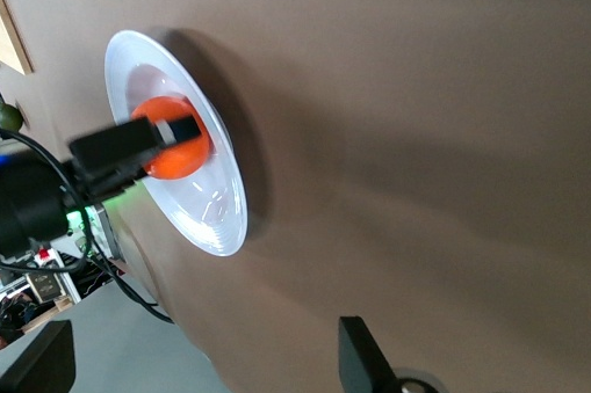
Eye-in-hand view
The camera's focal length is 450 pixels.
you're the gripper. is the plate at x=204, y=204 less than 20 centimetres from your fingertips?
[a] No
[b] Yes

[a]

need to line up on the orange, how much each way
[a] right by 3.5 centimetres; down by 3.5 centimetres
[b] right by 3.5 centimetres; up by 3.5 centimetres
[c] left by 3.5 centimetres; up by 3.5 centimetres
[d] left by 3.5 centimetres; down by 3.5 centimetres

[c]

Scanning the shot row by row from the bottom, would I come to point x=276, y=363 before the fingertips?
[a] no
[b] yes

[b]

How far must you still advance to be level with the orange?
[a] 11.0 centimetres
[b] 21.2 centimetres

[b]

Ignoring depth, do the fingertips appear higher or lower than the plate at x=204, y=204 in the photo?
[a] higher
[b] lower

[b]

